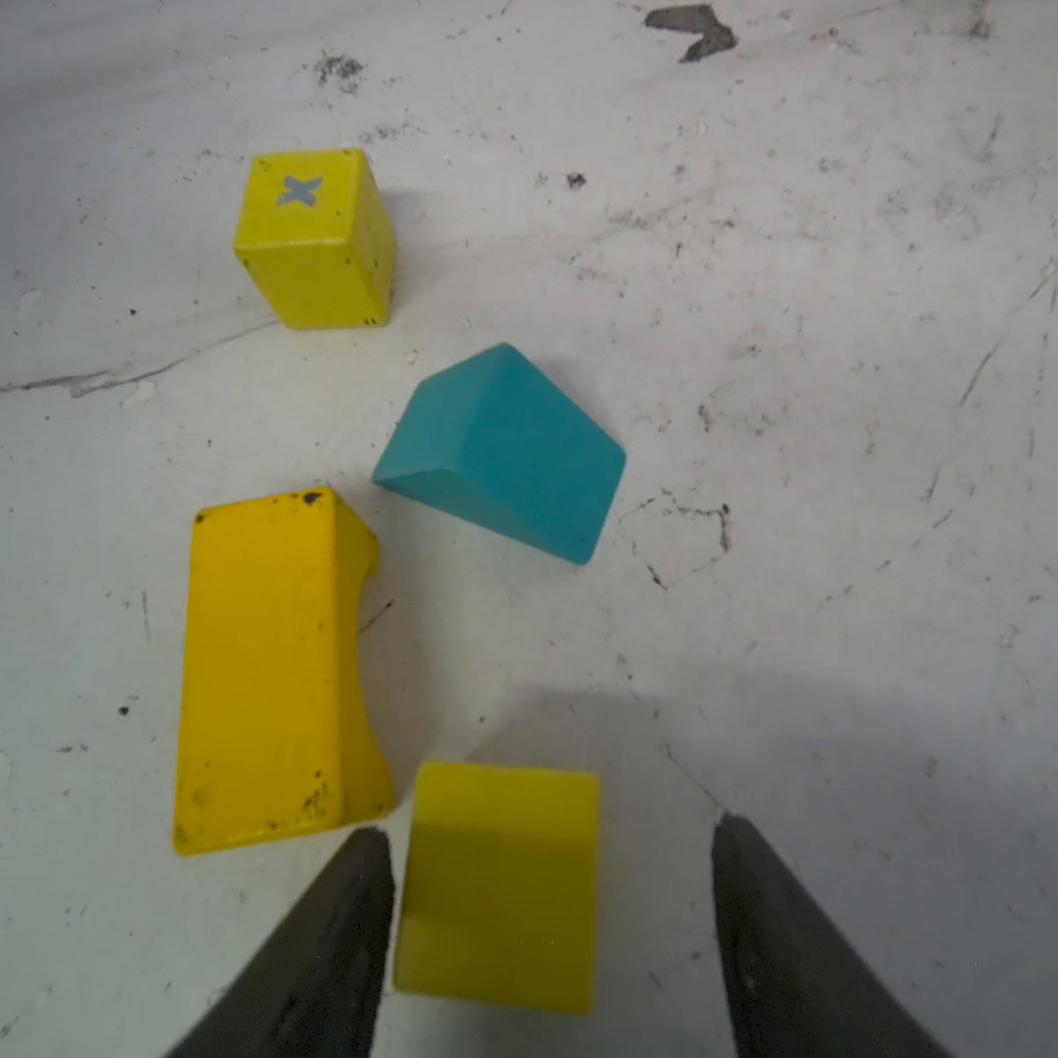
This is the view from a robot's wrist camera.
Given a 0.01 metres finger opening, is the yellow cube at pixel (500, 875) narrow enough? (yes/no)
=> no
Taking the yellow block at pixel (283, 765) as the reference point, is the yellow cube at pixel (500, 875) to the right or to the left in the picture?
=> right
